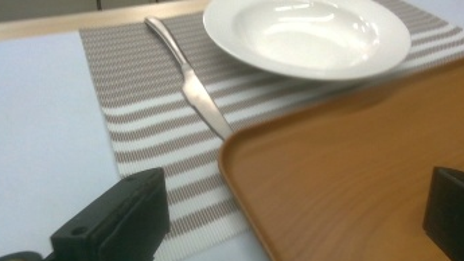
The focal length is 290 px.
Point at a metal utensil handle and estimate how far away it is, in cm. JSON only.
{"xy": [153, 23], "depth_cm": 32.8}
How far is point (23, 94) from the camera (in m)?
0.244
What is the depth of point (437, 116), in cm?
26.4
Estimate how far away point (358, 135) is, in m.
0.239
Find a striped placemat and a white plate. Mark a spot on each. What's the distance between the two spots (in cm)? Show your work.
Striped placemat: at (163, 137), depth ≈ 22.5 cm
White plate: at (318, 39), depth ≈ 33.3 cm
Gap across the image ≈ 18.4 cm
Depth gap = 33.3 − 22.5 = 10.8 cm
Total distance = √(gap across the image² + depth gap²) = √(18.4² + 10.8²) = 21.3 cm
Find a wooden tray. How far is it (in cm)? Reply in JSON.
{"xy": [326, 168], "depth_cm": 21.4}
